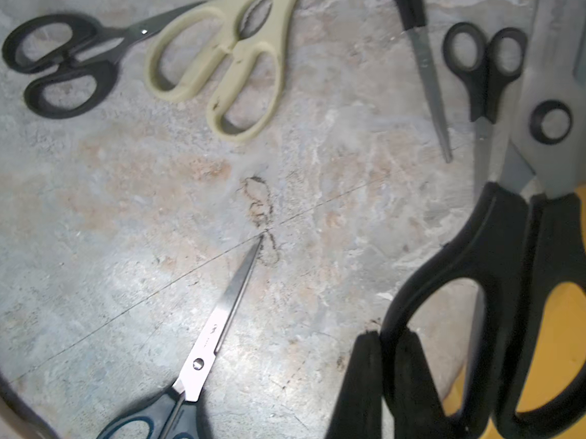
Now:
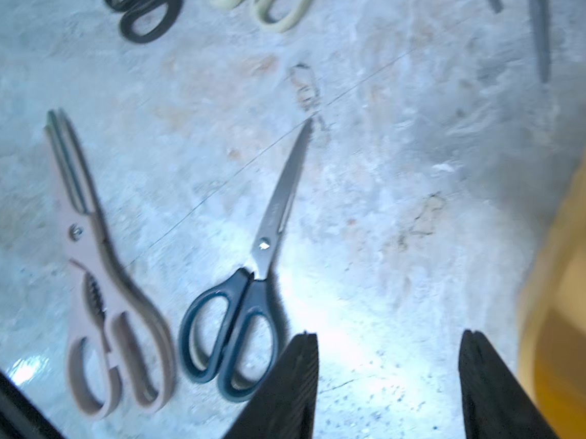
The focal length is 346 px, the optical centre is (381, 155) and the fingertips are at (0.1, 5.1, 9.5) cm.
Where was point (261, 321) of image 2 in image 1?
out of view
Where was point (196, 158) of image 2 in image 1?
[120, 262]
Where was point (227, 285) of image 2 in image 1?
[150, 408]
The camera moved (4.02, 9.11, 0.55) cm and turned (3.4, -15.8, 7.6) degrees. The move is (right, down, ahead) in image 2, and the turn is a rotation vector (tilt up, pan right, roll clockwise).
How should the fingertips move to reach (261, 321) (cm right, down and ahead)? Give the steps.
Same point in image 1: out of view, so can't triangulate
Estimated depth ≈ 22.3 cm
Right of the camera ≈ -7.8 cm
Down from the camera ≈ 10.1 cm
Offset = (right, down, depth) − fingertips = (-7.8, 10.1, 22.3) − (0.1, 5.1, 9.5) = (-7.9, 5.0, 12.8) cm
Between the fingers? no
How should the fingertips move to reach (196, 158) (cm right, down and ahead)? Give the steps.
Same point in image 1: (120, 262)
Lens distortion: small
Without the rotation = (120, 262) rotated by (-3.4, 15.8, -7.6) degrees = (258, 292)
Parallax in y = 292 − 158 = 134 px
Pixels from centre = 292 − 155 = 137 px
Depth = (focal length × move down − pixels from centre × move ahead) / parallax = (346 × 9.11 − 137 × 0.55) / 134 = (3152.06 − 75.35) / 134 = 3076.71 / 134 = 23.0 cm
Right of the camera = (x − centre x) × depth / focal length = (196 − 381) × 23.0 / 346 = -12.3 cm
Down from the camera = (y − centre y) × depth / focal length = (158 − 155) × 23.0 / 346 = 0.2 cm
Offset = (right, down, depth) − fingertips = (-12.3, 0.2, 23.0) − (0.1, 5.1, 9.5) = (-12.4, -4.9, 13.5) cm
Between the fingers? no
